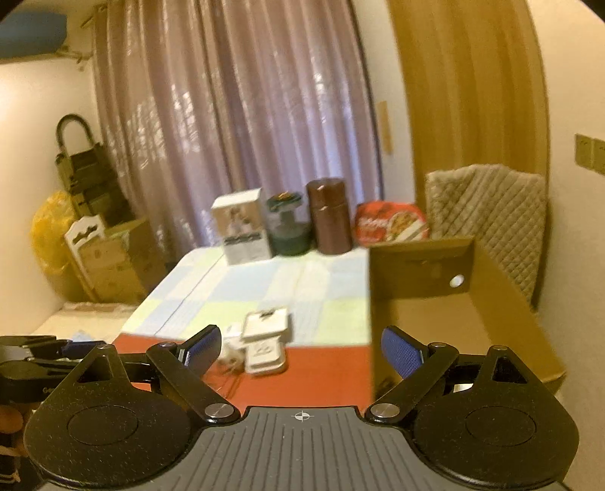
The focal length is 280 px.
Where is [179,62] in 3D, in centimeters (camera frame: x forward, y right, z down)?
(130.5, -74.9, -122.8)

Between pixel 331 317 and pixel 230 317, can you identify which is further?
pixel 230 317

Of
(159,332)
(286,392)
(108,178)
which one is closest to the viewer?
(286,392)

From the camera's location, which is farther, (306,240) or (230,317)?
(306,240)

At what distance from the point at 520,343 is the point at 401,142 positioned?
2.421 feet

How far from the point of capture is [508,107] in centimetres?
56.8

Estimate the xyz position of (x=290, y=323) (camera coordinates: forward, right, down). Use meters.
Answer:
(0.549, -0.021, 0.121)

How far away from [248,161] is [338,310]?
128.5 cm

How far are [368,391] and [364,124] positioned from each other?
4.604 feet

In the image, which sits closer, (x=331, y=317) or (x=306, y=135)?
(x=331, y=317)

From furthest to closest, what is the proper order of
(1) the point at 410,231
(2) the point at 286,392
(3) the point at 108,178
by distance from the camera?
1. (3) the point at 108,178
2. (1) the point at 410,231
3. (2) the point at 286,392

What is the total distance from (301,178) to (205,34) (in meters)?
1.10

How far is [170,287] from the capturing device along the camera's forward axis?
754 mm

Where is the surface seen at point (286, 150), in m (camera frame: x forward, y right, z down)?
(1.531, -0.086, -0.637)

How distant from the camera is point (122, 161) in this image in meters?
1.70

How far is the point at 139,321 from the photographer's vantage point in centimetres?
62.7

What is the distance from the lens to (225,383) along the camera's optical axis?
0.43 metres

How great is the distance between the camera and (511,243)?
0.69 metres

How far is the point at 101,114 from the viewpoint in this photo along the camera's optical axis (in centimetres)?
152.0

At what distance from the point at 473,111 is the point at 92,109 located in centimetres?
238.5

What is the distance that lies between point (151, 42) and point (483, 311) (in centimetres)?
215.4

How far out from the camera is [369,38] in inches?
36.60

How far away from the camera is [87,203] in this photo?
1502 millimetres
